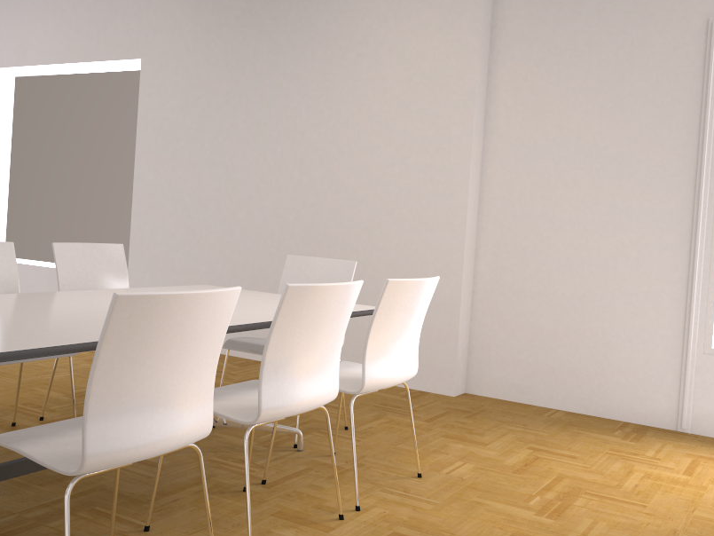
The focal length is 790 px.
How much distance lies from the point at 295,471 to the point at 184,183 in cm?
369

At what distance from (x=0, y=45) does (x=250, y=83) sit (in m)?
3.29

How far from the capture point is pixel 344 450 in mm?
3974

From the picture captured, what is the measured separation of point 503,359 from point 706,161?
1.84m

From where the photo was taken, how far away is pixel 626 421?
4.96 metres

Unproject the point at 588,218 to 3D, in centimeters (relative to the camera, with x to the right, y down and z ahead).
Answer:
(151, -32, 507)

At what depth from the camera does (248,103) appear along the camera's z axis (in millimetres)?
6305

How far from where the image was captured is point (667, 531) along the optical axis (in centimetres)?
313

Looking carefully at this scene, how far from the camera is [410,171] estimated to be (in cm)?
555

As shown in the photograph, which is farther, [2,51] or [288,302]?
[2,51]

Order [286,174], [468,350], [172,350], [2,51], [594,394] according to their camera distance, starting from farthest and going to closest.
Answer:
[2,51], [286,174], [468,350], [594,394], [172,350]

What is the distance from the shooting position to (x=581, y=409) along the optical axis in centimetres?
511

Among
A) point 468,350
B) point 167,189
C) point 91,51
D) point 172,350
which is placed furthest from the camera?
point 91,51

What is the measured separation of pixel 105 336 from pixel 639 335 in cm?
380

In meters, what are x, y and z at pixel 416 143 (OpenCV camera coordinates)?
(0.42, -0.88, 5.52)

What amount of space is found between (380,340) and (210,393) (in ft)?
3.25

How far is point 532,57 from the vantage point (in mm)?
5247

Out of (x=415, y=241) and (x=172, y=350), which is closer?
(x=172, y=350)

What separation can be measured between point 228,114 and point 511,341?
9.62 feet

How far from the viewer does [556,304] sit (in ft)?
17.0

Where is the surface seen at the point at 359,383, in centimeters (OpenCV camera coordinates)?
(1, 49, 336)

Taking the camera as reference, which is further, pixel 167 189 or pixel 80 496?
pixel 167 189

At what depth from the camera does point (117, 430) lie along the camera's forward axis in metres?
2.08
